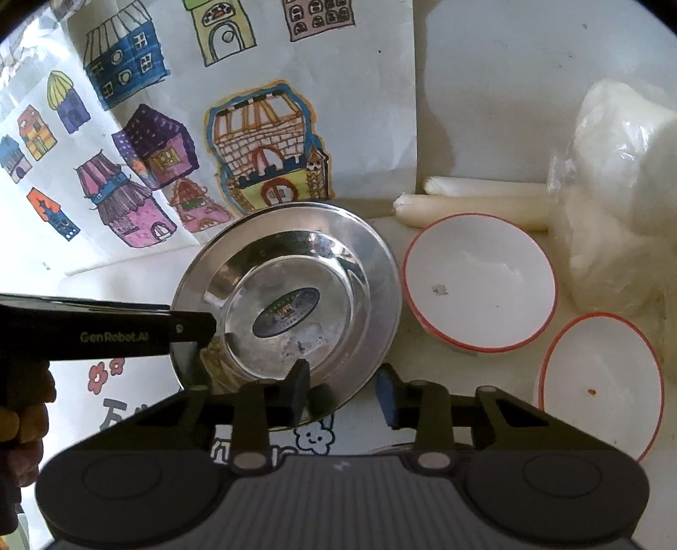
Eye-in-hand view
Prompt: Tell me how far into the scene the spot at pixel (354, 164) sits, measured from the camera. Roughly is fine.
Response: 20 cm

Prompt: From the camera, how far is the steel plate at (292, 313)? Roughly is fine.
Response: 19 cm

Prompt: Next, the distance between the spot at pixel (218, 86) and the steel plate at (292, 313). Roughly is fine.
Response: 15 cm

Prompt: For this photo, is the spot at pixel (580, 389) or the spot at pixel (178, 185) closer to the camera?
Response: the spot at pixel (580, 389)

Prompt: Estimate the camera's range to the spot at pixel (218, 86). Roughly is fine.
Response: 14 cm

